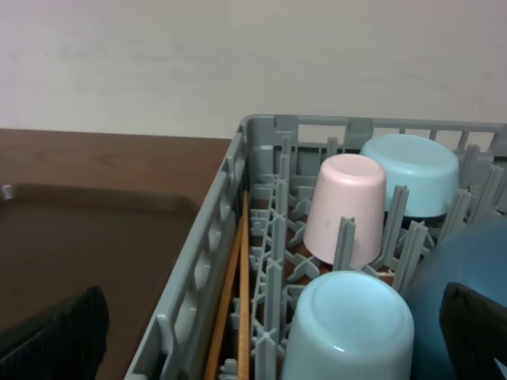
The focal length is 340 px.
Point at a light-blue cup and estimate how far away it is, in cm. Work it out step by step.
Pixel: (352, 327)
Endpoints: (292, 325), (413, 325)
Span in the image = 413 − 292 = 121 px
True span ≈ 5.7 cm
Depth = focal length × true span / span in the image = 340 × 5.7 / 121 = 16.0 cm
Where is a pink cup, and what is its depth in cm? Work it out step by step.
Pixel: (350, 190)
Endpoints: (311, 203), (382, 216)
Span in the image = √((382 − 311)² + (216 − 203)²) = 72 px
True span ≈ 6.2 cm
Depth = focal length × true span / span in the image = 340 × 6.2 / 72 = 29.3 cm
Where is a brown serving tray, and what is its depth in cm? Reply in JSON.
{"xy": [33, 242], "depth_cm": 37.2}
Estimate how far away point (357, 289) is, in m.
0.18
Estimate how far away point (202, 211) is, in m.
0.25
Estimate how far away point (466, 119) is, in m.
0.56
